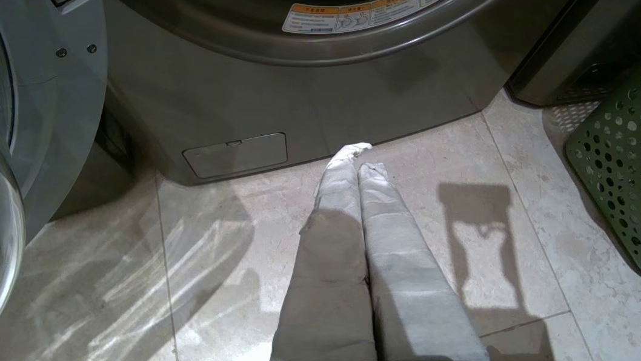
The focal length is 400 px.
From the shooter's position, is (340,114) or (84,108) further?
(340,114)

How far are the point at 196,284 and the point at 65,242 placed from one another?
257mm

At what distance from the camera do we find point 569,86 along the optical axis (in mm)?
801

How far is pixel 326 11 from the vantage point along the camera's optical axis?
47.8 cm

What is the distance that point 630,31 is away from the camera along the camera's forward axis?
66.7 cm

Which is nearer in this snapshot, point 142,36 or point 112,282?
point 142,36

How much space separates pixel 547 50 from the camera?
724 mm

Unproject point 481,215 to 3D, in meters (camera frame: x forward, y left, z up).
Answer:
(0.760, -0.314, -0.067)

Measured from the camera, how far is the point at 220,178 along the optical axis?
0.745 meters

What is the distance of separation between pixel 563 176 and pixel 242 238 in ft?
2.156

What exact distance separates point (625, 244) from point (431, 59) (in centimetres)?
51.6

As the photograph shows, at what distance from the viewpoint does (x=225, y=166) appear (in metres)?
0.698

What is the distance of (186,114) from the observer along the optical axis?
52.6 cm

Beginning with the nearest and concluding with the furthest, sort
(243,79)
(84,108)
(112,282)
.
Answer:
(84,108)
(243,79)
(112,282)

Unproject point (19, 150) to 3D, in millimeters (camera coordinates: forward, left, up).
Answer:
(286, 221, 22)

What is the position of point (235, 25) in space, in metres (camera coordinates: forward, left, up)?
(0.447, 0.095, 0.175)

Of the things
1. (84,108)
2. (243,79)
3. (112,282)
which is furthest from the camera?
(112,282)

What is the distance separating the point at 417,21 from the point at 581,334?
60.0 cm

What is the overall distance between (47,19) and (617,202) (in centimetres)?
85.2

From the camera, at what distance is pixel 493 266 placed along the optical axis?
71.7 centimetres

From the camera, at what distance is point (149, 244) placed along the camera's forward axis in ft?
2.330

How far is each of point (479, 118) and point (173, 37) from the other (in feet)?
2.193

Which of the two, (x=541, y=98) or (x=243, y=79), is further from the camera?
(x=541, y=98)
